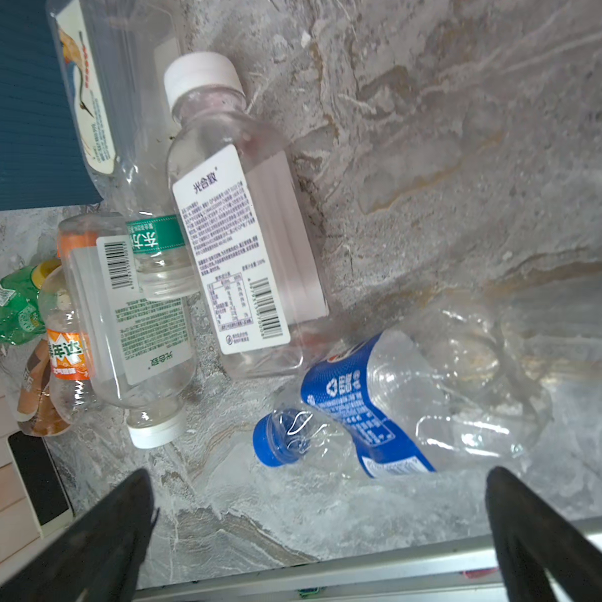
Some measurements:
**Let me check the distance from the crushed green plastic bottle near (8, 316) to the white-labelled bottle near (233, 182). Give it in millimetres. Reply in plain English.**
The Euclidean distance from the crushed green plastic bottle near (8, 316) to the white-labelled bottle near (233, 182) measures 398 mm.

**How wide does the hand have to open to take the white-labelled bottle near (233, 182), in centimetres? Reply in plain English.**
Side to side, the width of the white-labelled bottle near (233, 182) is about 6.6 cm.

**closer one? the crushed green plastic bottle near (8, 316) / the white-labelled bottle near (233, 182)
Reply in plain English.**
Between the crushed green plastic bottle near (8, 316) and the white-labelled bottle near (233, 182), the lens is nearest to the white-labelled bottle.

